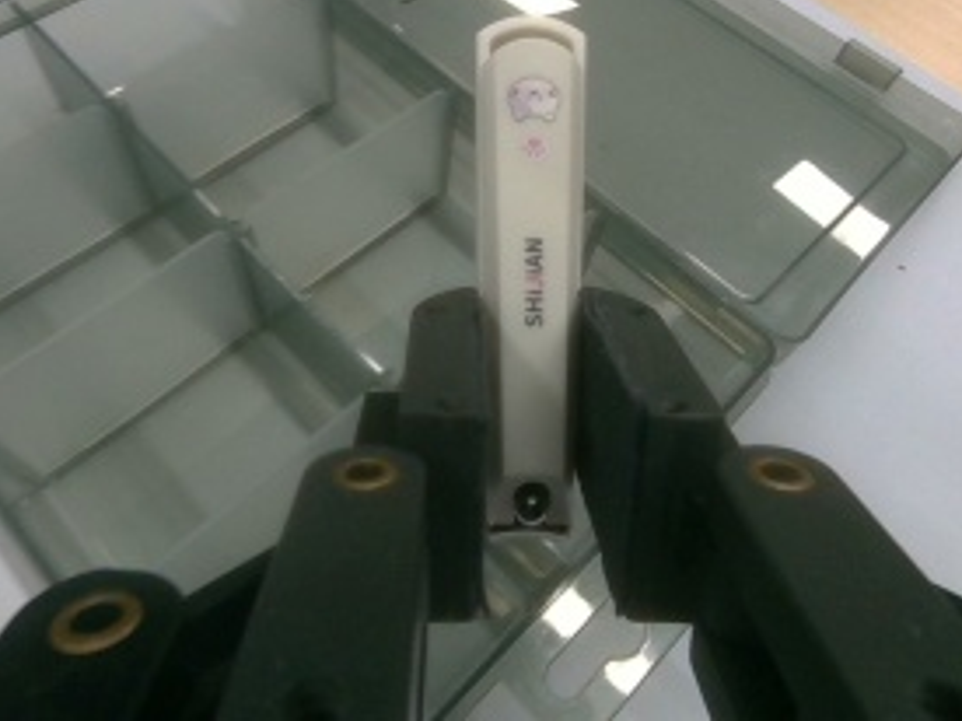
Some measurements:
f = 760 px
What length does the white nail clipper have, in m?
0.059 meters

